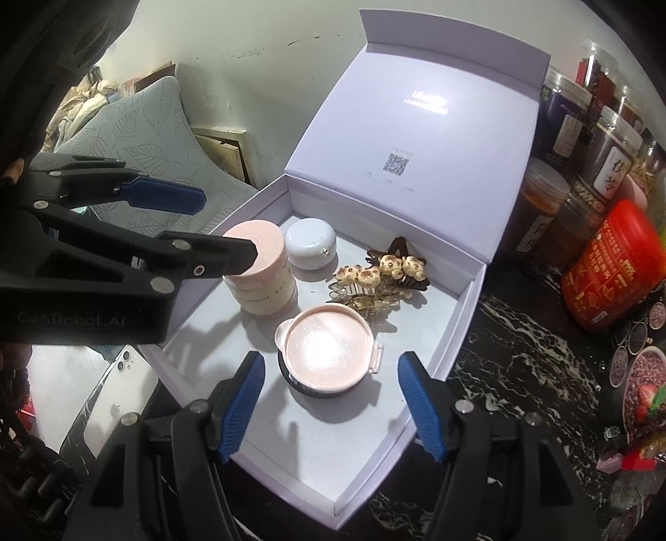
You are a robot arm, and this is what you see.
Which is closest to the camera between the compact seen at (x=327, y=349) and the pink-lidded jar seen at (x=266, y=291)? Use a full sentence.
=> For the compact seen at (x=327, y=349) versus the pink-lidded jar seen at (x=266, y=291), closer to the camera is the compact.
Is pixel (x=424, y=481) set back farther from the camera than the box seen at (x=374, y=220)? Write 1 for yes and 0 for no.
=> 0
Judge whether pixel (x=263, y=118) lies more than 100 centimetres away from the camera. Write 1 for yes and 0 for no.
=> 0
